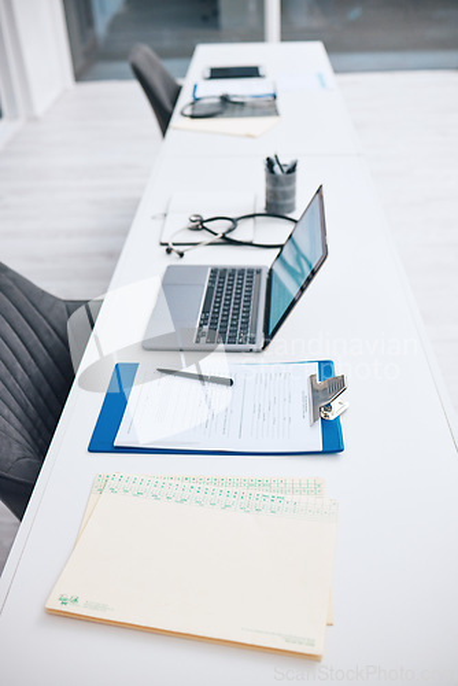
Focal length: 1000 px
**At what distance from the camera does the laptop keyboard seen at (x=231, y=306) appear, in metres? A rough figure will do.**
Approximately 1.5 m.

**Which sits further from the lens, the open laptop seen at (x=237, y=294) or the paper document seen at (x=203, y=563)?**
The open laptop.

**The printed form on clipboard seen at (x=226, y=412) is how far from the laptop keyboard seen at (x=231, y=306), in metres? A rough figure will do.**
Approximately 0.2 m.

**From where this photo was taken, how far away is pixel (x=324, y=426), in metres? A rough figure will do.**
Approximately 1.3 m.

